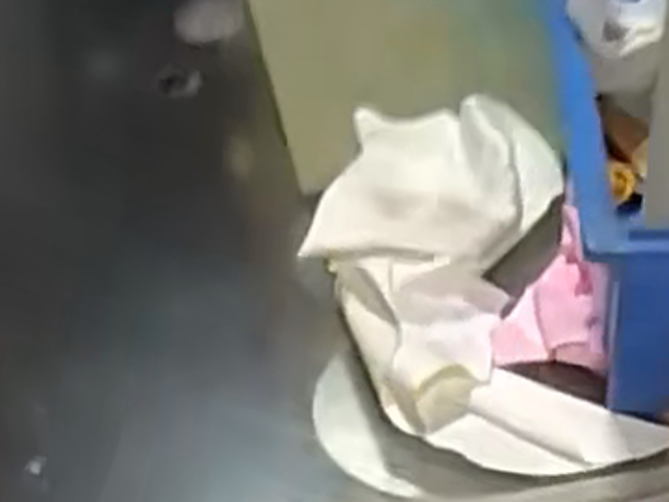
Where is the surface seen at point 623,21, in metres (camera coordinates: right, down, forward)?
(0.127, -0.101, 0.580)

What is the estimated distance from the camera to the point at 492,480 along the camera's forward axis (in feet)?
1.547

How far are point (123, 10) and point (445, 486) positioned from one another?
3.850 ft

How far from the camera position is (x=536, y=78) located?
0.711 meters

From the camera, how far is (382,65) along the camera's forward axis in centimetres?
77.7

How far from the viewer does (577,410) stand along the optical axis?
0.488 metres

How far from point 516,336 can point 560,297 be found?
26 millimetres

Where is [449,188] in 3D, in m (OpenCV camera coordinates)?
(0.052, -0.028, 0.593)

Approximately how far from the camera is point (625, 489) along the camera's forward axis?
0.461m

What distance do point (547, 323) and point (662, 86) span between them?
0.117 metres

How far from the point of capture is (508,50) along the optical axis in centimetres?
74.5

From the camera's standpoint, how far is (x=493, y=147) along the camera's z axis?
625 mm

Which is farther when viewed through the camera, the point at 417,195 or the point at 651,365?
the point at 417,195

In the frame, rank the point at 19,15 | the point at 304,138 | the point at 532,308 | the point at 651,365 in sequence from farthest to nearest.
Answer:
the point at 19,15
the point at 304,138
the point at 532,308
the point at 651,365

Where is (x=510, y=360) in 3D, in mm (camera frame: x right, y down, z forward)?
(69, 43, 516)

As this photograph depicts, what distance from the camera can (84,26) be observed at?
1.601 meters

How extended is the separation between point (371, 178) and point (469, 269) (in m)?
0.069

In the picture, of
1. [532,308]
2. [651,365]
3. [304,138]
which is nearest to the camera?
[651,365]

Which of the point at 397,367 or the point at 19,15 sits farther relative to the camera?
the point at 19,15

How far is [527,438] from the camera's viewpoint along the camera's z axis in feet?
1.574

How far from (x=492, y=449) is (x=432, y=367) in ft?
0.127

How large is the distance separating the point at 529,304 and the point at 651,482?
4.03 inches

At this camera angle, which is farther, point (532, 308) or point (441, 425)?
point (532, 308)
